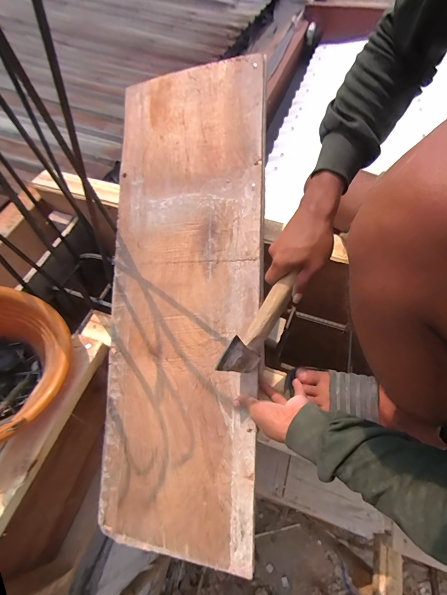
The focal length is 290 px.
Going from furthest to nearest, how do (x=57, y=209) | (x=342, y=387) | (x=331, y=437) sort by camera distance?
(x=57, y=209) → (x=342, y=387) → (x=331, y=437)

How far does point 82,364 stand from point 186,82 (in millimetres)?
587

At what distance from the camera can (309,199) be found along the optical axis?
1.310 ft

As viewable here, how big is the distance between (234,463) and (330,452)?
0.648ft

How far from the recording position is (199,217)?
0.548 metres

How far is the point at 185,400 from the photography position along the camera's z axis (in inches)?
20.12

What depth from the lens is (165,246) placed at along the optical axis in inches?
22.27

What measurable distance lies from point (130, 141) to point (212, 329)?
43.2 centimetres

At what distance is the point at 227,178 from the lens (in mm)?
541

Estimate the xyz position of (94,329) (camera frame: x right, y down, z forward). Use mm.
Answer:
(-270, 67, 615)

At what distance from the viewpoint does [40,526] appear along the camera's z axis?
658 mm

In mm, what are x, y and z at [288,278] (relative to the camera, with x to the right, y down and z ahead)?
(96, -27, 432)

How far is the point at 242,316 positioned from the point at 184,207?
239 mm

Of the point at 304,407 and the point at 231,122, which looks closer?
the point at 304,407

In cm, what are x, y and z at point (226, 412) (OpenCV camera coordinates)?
(0.5, 19.3, 48.6)

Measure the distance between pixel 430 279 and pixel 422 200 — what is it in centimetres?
4.1

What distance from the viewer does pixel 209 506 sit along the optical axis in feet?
1.561

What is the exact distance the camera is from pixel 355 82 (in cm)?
37.4

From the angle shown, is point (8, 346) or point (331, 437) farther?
point (8, 346)

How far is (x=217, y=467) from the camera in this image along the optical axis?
48.0cm

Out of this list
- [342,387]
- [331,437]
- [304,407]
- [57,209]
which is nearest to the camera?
[331,437]

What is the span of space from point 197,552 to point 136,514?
4.96 inches

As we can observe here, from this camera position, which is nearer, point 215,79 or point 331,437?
point 331,437
